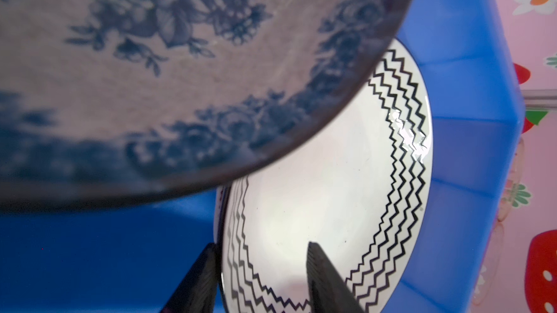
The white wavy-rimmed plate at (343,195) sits 11 cm from the gripper's fingertips.
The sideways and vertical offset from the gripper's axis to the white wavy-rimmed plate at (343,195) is 7 cm to the right and 4 cm down.
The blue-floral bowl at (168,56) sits 8 cm from the gripper's fingertips.
